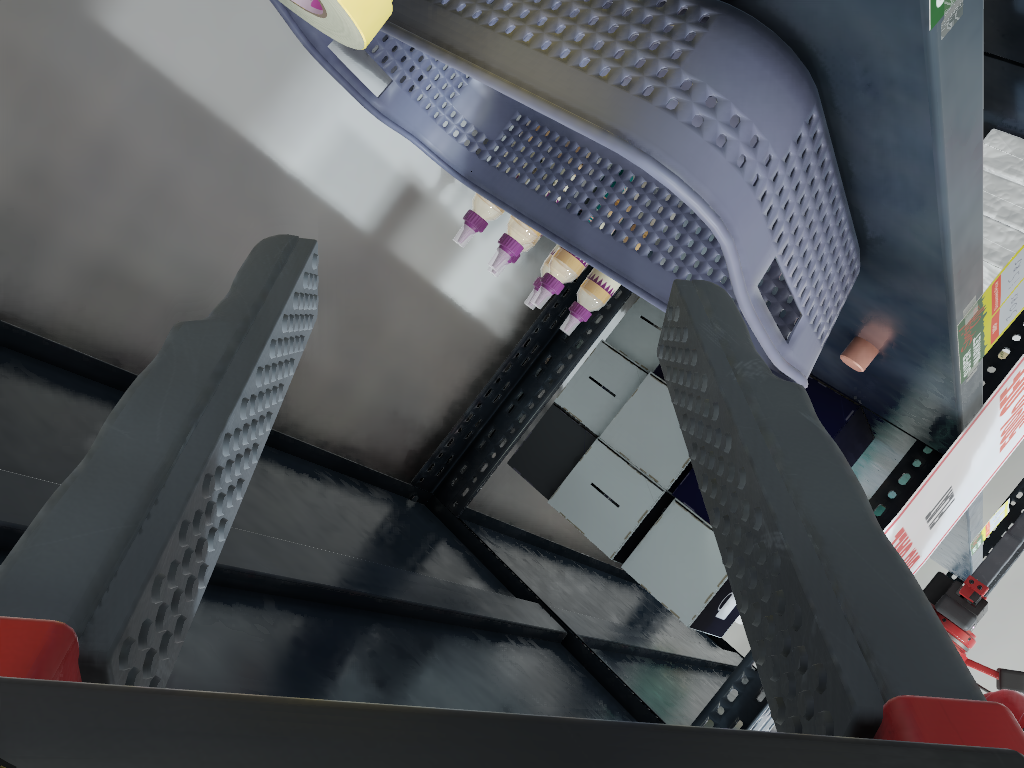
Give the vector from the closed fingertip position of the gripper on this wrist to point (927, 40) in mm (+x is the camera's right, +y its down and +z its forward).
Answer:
(147, -102, 127)

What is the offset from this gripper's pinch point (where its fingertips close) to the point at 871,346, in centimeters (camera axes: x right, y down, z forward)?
(27.9, -1.2, 48.5)

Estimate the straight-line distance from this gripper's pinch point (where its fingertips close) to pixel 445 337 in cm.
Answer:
80.0

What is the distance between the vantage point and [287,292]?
0.458 ft

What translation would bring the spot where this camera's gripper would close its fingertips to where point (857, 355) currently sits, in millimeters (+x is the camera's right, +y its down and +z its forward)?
(269, -5, 486)

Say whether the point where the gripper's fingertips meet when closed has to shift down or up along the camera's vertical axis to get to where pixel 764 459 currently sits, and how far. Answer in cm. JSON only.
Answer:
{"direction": "down", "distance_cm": 2.7}

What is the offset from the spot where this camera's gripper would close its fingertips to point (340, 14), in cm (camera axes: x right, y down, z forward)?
(-6.2, -12.4, 15.7)

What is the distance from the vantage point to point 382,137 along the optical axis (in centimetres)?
76.0

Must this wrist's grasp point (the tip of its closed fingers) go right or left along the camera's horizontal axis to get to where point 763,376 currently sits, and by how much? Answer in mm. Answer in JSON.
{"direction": "right", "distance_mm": 43}

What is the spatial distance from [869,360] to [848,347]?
0.060 ft

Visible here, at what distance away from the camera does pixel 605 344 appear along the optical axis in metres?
1.04

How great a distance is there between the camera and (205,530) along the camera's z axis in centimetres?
10.2

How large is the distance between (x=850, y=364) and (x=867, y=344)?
0.069 feet

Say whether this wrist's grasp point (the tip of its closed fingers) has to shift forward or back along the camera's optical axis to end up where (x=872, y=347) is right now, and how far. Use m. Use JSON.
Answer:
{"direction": "forward", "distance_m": 0.485}

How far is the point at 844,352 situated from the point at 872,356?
0.067ft

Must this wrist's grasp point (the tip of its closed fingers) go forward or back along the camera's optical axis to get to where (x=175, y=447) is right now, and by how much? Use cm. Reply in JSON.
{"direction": "back", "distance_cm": 6.7}

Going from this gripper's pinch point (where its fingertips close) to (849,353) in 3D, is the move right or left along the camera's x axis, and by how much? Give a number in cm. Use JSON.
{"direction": "right", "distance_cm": 26.4}

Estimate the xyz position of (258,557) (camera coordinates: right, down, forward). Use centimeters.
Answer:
(-16.3, 11.1, 54.7)

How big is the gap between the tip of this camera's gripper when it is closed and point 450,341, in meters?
0.81

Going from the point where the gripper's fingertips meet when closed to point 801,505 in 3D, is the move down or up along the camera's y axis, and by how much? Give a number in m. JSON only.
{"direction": "down", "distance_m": 0.032}
